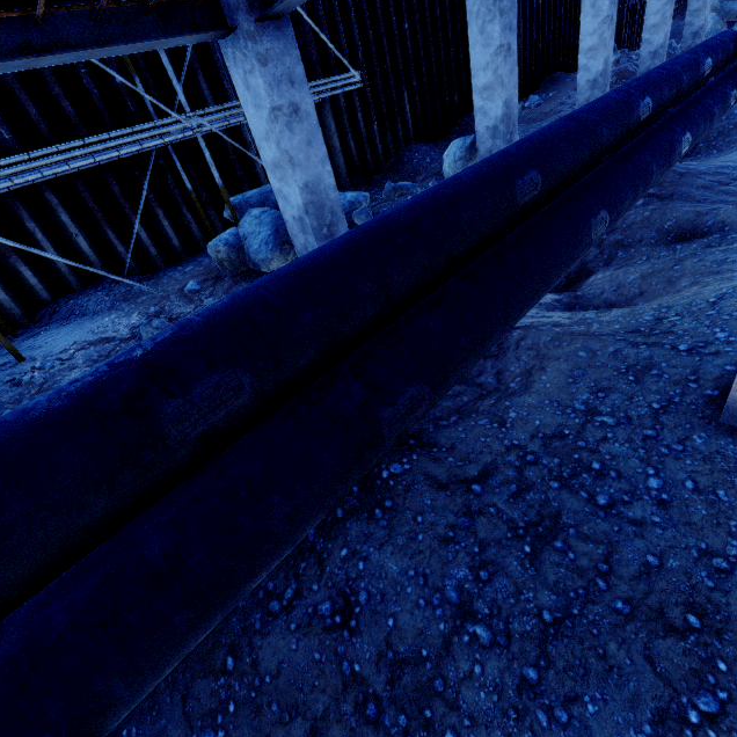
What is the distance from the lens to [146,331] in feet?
17.0

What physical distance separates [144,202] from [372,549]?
7.99m

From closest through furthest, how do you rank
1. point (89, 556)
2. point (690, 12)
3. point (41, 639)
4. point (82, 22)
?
point (41, 639) < point (89, 556) < point (82, 22) < point (690, 12)

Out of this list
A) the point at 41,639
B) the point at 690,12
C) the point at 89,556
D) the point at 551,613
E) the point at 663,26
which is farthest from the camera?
the point at 690,12

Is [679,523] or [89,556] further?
[679,523]

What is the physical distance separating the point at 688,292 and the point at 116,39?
6932 mm

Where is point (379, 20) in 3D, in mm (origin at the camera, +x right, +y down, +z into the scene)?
(276, -9129, 9718)

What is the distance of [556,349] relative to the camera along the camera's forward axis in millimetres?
3878

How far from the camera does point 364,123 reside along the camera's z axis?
410 inches

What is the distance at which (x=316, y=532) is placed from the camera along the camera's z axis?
2.66 m

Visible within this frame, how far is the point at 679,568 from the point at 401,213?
9.30 feet

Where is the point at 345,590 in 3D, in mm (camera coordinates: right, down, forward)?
(-151, 1451, 2426)

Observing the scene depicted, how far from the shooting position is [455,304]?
282 centimetres

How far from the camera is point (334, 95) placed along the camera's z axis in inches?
373

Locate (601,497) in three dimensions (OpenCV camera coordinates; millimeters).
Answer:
(1612, 893, 2572)

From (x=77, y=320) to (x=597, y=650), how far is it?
313 inches

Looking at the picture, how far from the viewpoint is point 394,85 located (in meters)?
10.8

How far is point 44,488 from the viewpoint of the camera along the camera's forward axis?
57.6 inches

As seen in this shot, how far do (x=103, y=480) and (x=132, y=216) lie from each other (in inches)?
293

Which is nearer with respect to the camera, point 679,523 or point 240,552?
point 240,552

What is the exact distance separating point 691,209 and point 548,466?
7519 mm

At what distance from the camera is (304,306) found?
2.12 meters

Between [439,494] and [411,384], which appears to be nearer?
[411,384]
